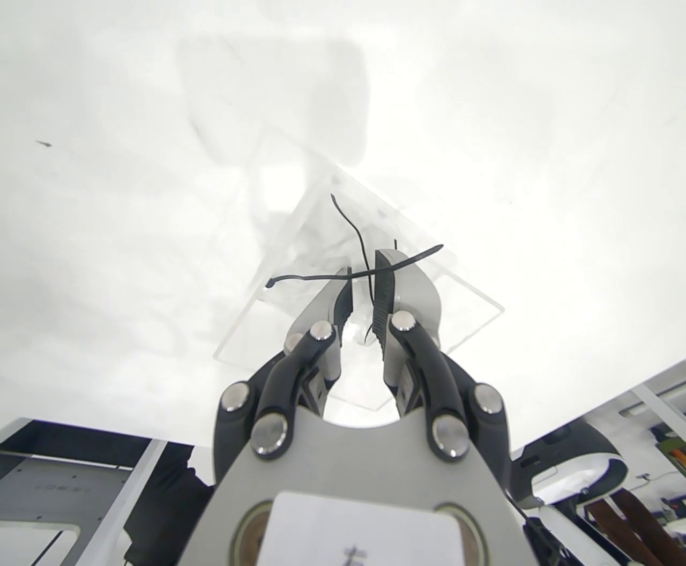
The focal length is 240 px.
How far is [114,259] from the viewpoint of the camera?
4.76 inches

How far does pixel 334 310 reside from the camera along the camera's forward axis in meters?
0.10

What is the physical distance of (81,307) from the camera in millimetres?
135

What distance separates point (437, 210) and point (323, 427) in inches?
4.05

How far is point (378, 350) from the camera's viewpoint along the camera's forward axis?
0.18 m

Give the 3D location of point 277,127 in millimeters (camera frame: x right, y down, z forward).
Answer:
(-35, -55, 96)

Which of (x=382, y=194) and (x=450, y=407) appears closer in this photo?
(x=450, y=407)

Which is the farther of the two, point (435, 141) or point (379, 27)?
point (435, 141)

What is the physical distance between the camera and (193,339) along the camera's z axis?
15.6 centimetres

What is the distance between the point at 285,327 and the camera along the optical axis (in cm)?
15.7

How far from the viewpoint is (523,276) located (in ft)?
0.48

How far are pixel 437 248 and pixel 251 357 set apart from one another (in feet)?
0.48

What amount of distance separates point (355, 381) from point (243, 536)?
0.516ft

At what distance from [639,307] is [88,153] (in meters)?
0.33

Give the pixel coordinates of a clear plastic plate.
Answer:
[467, 299]

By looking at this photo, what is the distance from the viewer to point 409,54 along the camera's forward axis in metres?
0.09

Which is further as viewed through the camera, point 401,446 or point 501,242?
point 501,242

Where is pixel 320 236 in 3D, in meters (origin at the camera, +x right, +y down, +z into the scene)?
(-0.022, -0.015, 0.123)
